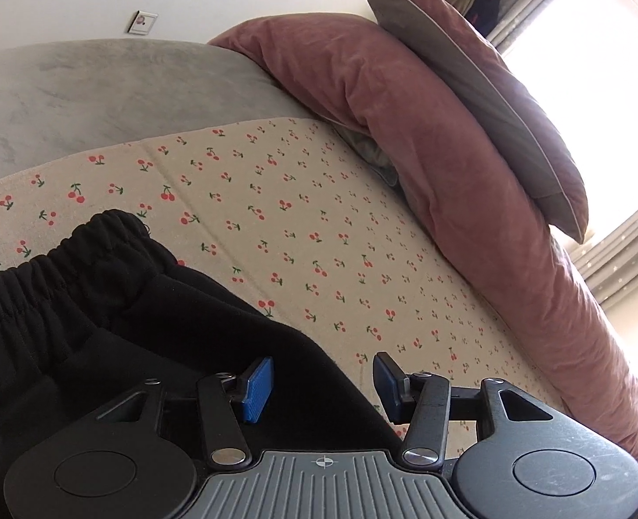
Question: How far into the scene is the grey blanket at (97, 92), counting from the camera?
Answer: 9.5 in

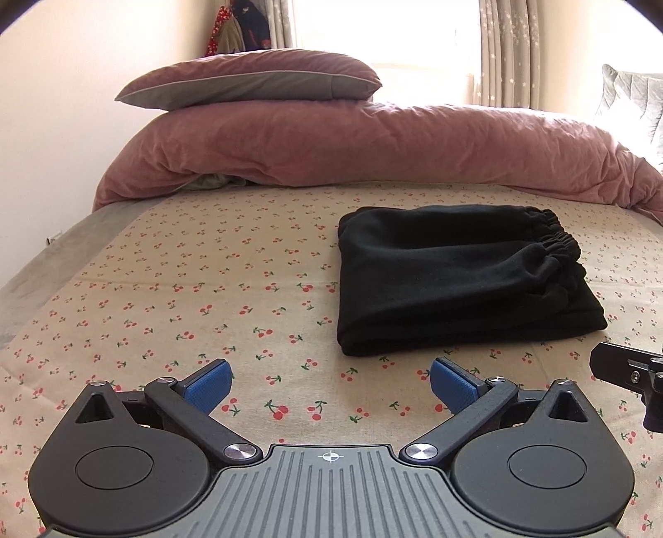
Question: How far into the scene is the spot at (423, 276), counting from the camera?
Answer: 10.8 in

